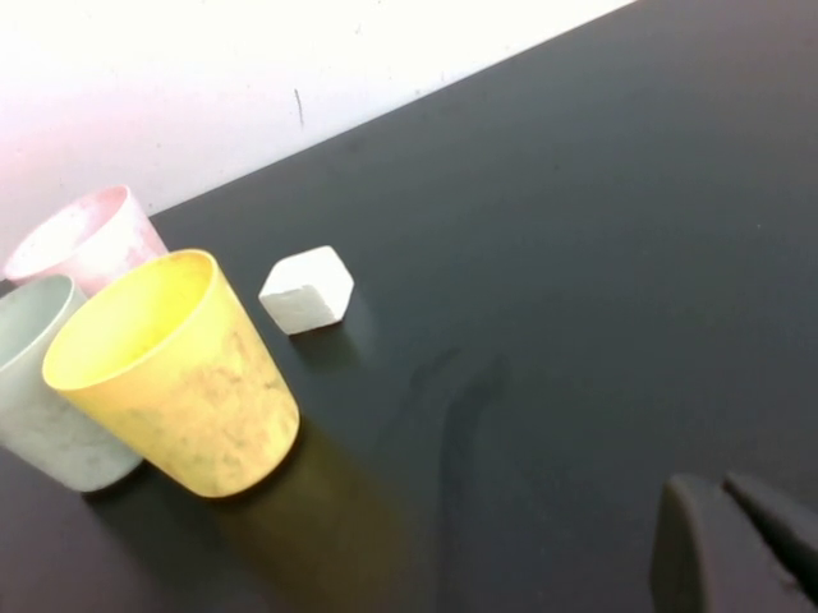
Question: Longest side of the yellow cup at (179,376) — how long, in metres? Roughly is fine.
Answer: Roughly 0.09 m.

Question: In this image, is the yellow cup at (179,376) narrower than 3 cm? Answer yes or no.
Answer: no

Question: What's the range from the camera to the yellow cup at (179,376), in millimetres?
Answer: Somewhere near 235 mm.

